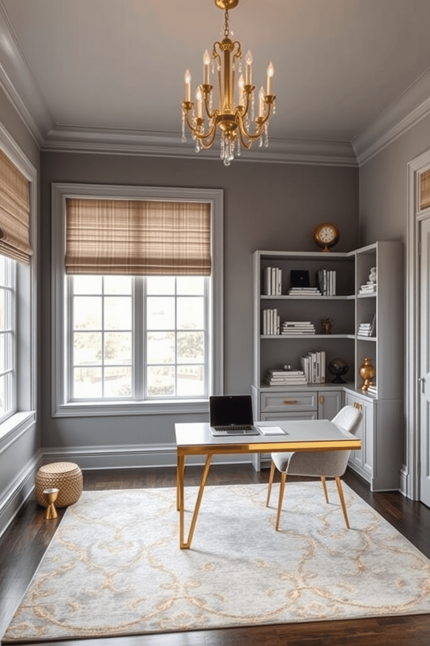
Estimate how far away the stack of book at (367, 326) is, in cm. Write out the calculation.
Edge pixels: (373, 313), (373, 336)
Physical size ≈ 20.9 cm
Size in the image = 336 − 313 = 23 px
Focal length ≈ 480 px
Depth = focal length × physical size ÷ size in the image = 480 × 20.9 ÷ 23 = 436.2 cm
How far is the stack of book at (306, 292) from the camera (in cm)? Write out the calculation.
Edge pixels: (287, 291), (320, 291)
Physical size ≈ 32.1 cm
Size in the image = 320 − 287 = 33 px
Depth = focal length × physical size ÷ size in the image = 480 × 32.1 ÷ 33 = 466.9 cm
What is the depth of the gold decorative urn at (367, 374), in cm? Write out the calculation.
Edge pixels: (363, 358), (368, 388)
Physical size ≈ 27.1 cm
Size in the image = √((368 − 363)² + (388 − 358)²) = 30 px
Depth = focal length × physical size ÷ size in the image = 480 × 27.1 ÷ 30 = 433.6 cm
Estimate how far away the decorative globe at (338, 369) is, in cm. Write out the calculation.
Edge pixels: (338, 357), (338, 383)
Physical size ≈ 26.2 cm
Size in the image = 383 − 357 = 26 px
Depth = focal length × physical size ÷ size in the image = 480 × 26.2 ÷ 26 = 483.7 cm
